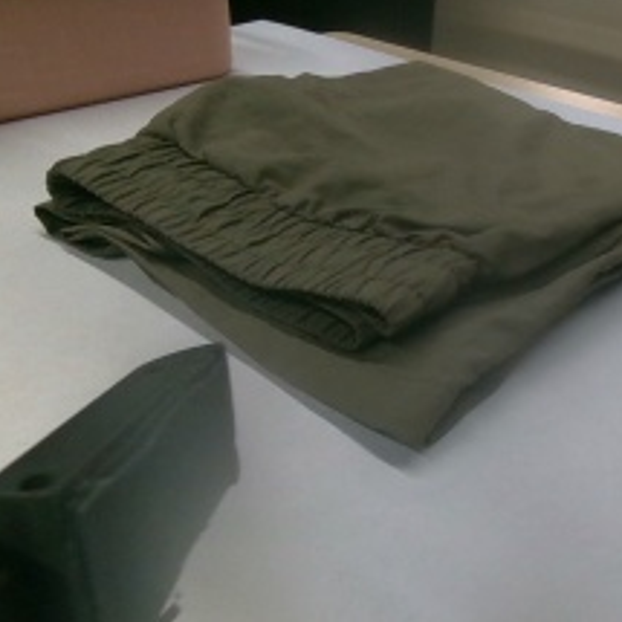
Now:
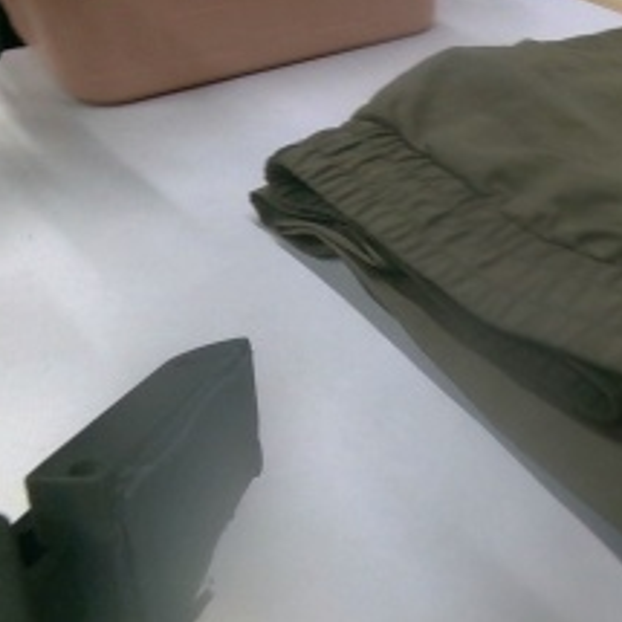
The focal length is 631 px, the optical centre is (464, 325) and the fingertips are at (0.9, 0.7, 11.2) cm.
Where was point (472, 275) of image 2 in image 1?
[242, 251]
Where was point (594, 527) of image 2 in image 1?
[344, 429]
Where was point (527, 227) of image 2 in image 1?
[294, 212]
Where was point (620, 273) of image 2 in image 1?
[368, 237]
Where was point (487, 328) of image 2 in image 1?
[254, 290]
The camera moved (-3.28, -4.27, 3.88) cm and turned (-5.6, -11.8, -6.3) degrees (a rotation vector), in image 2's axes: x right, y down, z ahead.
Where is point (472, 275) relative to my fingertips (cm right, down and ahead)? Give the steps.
Same point in image 1: (242, 251)
Lens distortion: small
With the camera's turn undone = (242, 251) rotated by (5.6, 11.8, 6.3) degrees = (390, 176)
Shift in y = 176 - 275 = -99 px
Pixels from centre = 176 - 325 = -149 px
Depth = (focal length * move down - pixels from centre * move ahead) / shift = (631 * (-4.27) - (-149) * 3.88) / (-99) = (-2694.37 - (-578.12)) / (-99) = -2116.25 / (-99) = 21.4 cm
Right of the camera = (x - centre x) * depth / focal length = (472 - 464) * 21.4 / 631 = 0.3 cm
Down from the camera = (y - centre y) * depth / focal length = (275 - 325) * 21.4 / 631 = -1.7 cm
Offset = (right, down, depth) - fingertips = (0.3, -1.7, 21.4) - (0.9, 0.7, 11.2) = (-0.6, -2.4, 10.2) cm
If I closed now, would that point be between the fingertips? no
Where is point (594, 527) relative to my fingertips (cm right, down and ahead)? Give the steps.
Same point in image 1: (344, 429)
Lens distortion: small
With the camera's turn undone = (344, 429) rotated by (5.6, 11.8, 6.3) degrees = (469, 359)
Shift in y = 359 - 527 = -168 px
Pixels from centre = 359 - 325 = 34 px
Depth = (focal length * move down - pixels from centre * move ahead) / shift = (631 * (-4.27) - 34 * 3.88) / (-168) = (-2694.37 - 131.92) / (-168) = -2826.29 / (-168) = 16.8 cm
Right of the camera = (x - centre x) * depth / focal length = (594 - 464) * 16.8 / 631 = 3.5 cm
Down from the camera = (y - centre y) * depth / focal length = (527 - 325) * 16.8 / 631 = 5.4 cm
Offset = (right, down, depth) - fingertips = (3.5, 5.4, 16.8) - (0.9, 0.7, 11.2) = (2.6, 4.7, 5.6) cm
If I closed now, would that point be between the fingertips? no
